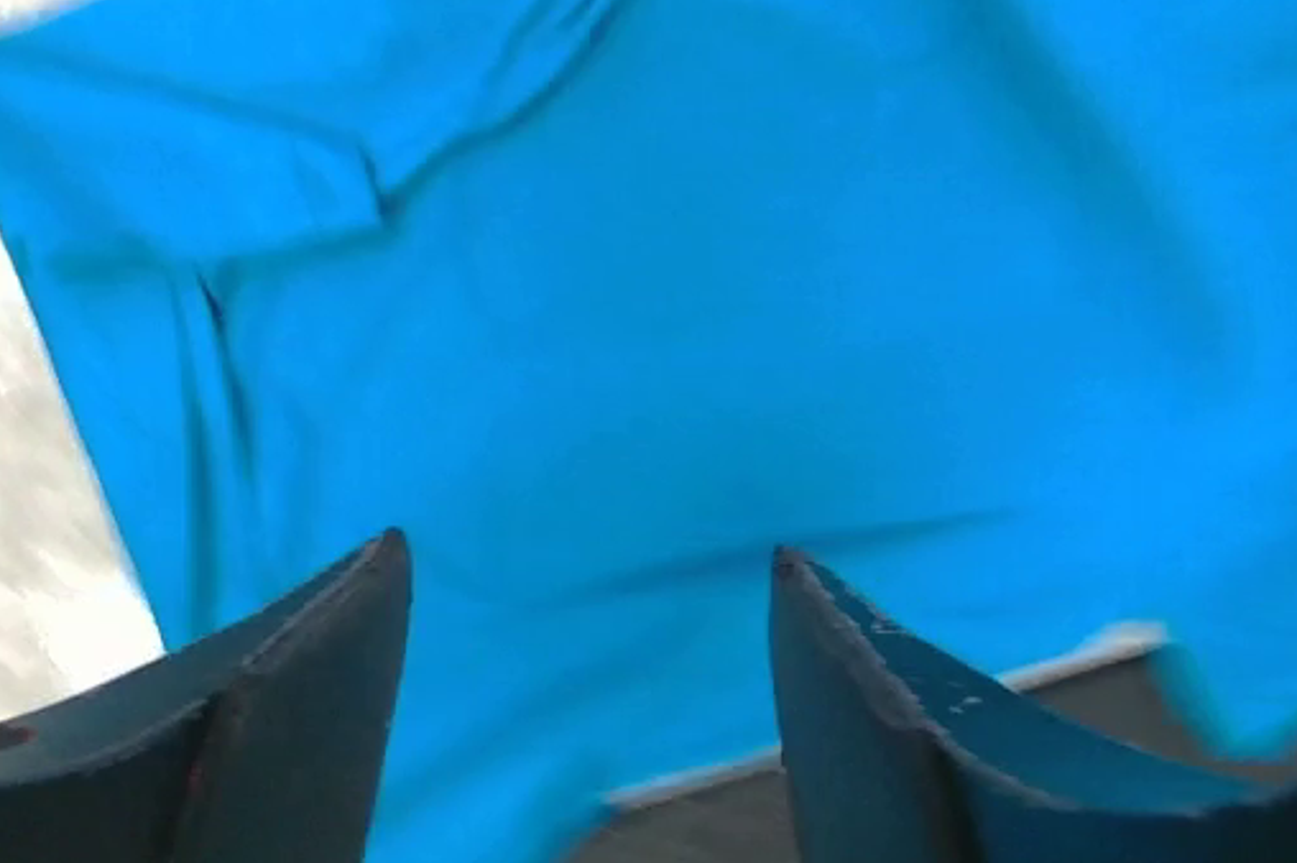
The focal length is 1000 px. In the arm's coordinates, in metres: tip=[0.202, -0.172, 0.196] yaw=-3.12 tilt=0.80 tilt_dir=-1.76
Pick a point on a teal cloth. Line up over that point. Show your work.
Teal cloth: pixel (940, 210)
Where the gripper would land: (495, 443)
Error right in the picture ≈ 0.155 m
Error up in the picture ≈ 0.082 m
Picture right, in the arm's axes = (cos(yaw), sin(yaw)) = (cos(-3.12), sin(-3.12)) = (-1.000, -0.022)
Picture up, in the arm's axes = (-sin(yaw), cos(yaw)) = (0.022, -1.000)
Move = error right · picture right + error up · picture up = 0.155 · (-1.000, -0.022) + 0.082 · (0.022, -1.000) = (-0.153, -0.085) m
Target = tip + move = (0.202, -0.172) + (-0.153, -0.085) = (0.049, -0.257) m
Distance to move = √((-0.153)² + (-0.085)²) = 0.175 m
Lined up before moving (within 0.02 m)? 0.175 ≥ 0.02, so no
